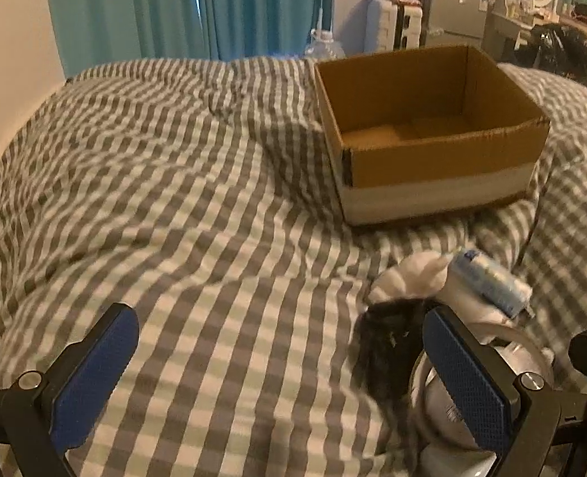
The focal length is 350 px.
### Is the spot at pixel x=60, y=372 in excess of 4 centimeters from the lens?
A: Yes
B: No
A

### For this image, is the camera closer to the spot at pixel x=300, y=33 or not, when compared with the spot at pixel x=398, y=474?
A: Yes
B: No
B

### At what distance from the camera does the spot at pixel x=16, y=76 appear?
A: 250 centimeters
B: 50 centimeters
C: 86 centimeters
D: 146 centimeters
B

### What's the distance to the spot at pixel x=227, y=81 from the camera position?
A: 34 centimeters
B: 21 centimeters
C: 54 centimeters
C

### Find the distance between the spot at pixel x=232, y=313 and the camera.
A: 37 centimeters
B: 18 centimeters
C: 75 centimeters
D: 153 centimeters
B

